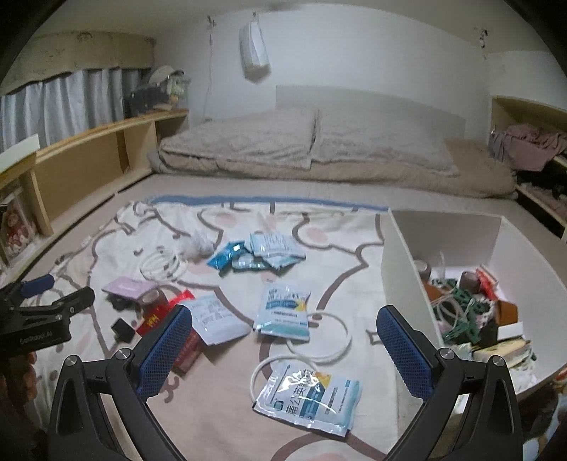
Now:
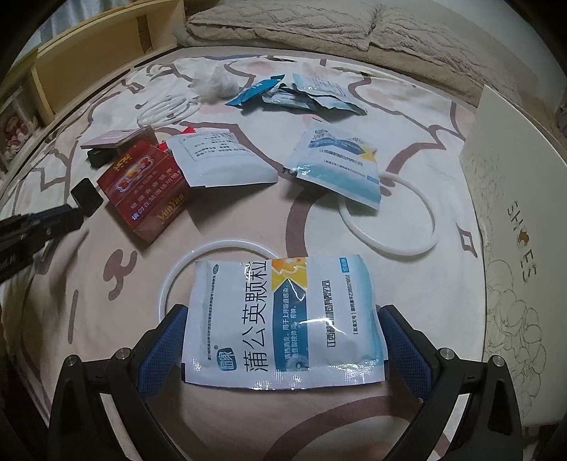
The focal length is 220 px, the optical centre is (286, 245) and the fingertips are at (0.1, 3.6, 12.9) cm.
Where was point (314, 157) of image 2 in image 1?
[269, 317]
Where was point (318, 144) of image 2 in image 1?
[270, 306]
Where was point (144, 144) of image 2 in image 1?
[164, 309]
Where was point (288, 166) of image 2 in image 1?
[255, 327]
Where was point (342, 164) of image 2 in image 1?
[284, 319]
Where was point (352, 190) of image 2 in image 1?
[292, 333]
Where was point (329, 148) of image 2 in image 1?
[277, 309]
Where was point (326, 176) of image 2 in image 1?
[276, 329]
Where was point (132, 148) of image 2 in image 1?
[156, 310]
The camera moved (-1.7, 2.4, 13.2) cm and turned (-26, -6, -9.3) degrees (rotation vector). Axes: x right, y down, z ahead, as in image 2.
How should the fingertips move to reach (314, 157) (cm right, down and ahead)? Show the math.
In image 1: (269, 317)
Lens distortion: too large to triangulate
Estimated depth ≈ 14.2 cm
Right of the camera ≈ 2.0 cm
Down from the camera ≈ -6.0 cm
Offset = (right, down, depth) - fingertips = (2.0, -6.0, 14.2) - (0.1, 3.6, 12.9) = (1.9, -9.6, 1.3) cm
Between the fingers? no
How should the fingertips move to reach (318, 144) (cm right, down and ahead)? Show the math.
In image 1: (270, 306)
Lens distortion: too large to triangulate
Estimated depth ≈ 15.2 cm
Right of the camera ≈ 2.4 cm
Down from the camera ≈ -7.6 cm
Offset = (right, down, depth) - fingertips = (2.4, -7.6, 15.2) - (0.1, 3.6, 12.9) = (2.3, -11.2, 2.3) cm
Between the fingers? no
